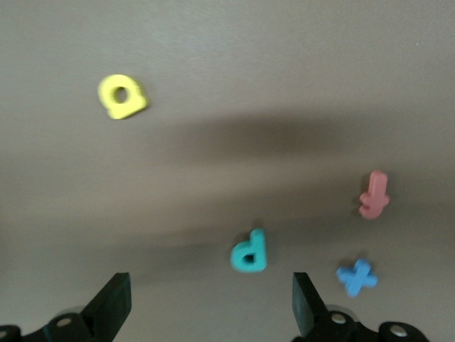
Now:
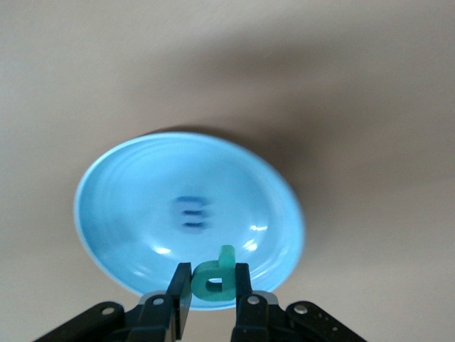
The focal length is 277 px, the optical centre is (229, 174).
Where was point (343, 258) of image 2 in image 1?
[30, 300]
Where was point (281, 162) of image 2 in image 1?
out of view
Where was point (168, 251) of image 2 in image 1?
out of view
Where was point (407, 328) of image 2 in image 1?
out of view
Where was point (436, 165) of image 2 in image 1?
[89, 193]
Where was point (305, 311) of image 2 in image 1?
on the gripper
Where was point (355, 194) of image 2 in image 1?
[16, 218]
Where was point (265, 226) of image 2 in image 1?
out of view
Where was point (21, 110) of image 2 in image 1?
out of view
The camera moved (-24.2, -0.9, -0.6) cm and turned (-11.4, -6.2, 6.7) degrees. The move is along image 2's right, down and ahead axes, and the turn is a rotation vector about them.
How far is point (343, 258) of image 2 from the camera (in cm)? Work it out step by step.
In image 1: (30, 300)
Lens distortion: small
With the camera's turn undone = (30, 300) rotated by (11.4, 6.2, -6.7) degrees = (95, 250)
Parallax in x = 95 − 343 = -248 px
Pixels from centre = 95 − 229 = -134 px
Depth = (focal length × move right − pixels from centre × move ahead) ÷ parallax = (277 × (-24.2) − (-134) × (-0.6)) ÷ (-248) = (-6703.4 − 80.4) ÷ (-248) = -6783.8 ÷ (-248) = 27.4 cm
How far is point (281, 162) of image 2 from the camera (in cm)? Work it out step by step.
In image 1: out of view, so can't triangulate
Estimated depth ≈ 22.3 cm
